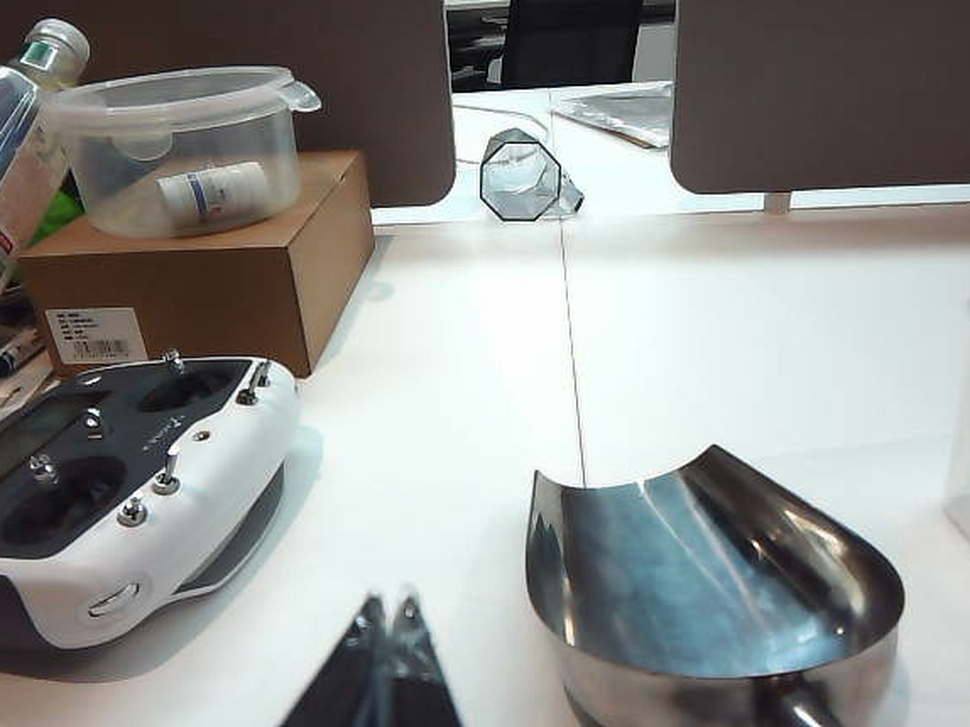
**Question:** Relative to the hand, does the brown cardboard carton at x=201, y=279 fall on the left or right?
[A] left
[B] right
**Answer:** [A]

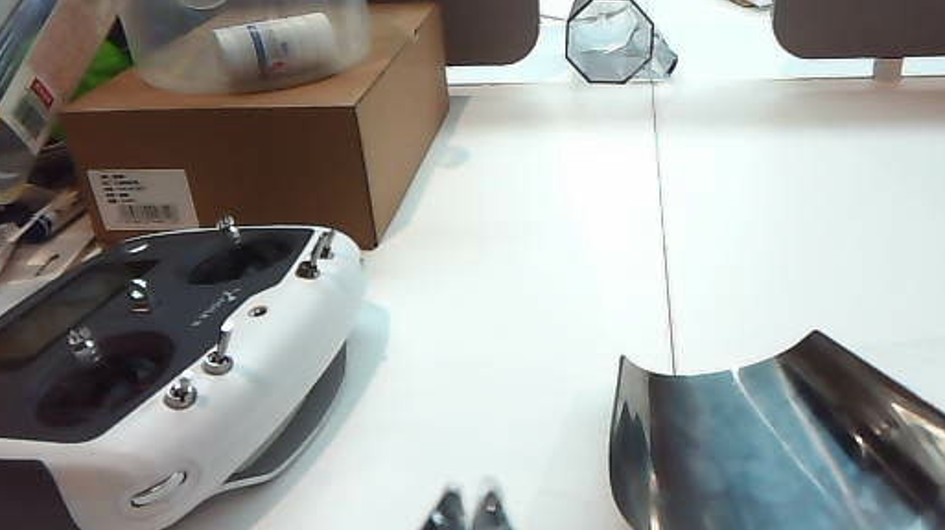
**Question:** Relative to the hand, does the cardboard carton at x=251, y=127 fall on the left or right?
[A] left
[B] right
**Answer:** [A]

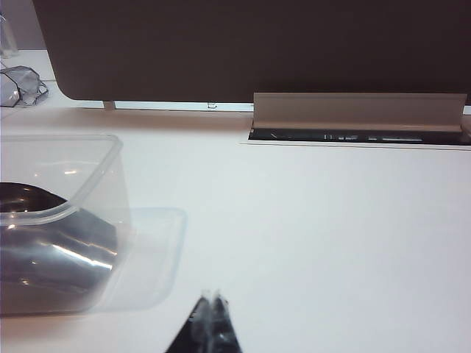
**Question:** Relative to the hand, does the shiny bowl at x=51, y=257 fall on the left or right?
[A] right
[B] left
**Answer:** [B]

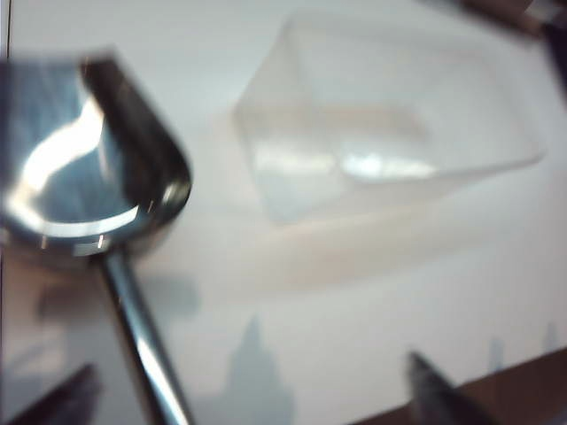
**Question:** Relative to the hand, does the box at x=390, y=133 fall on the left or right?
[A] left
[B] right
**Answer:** [B]

